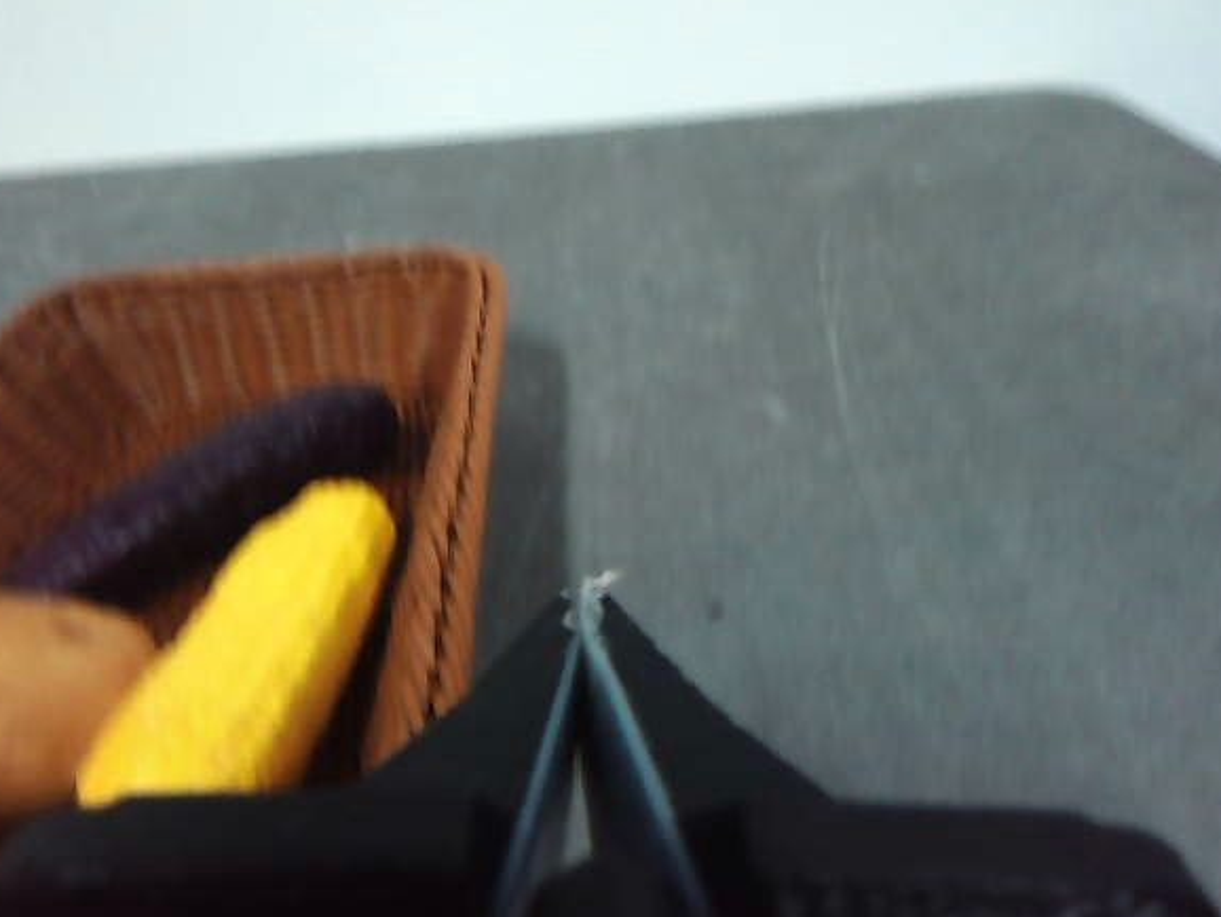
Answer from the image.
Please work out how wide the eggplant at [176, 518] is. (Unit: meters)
0.035 meters
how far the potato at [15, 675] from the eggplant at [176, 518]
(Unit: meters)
0.086 meters
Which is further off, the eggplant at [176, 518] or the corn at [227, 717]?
The eggplant
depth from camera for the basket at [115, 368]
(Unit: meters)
0.397 meters
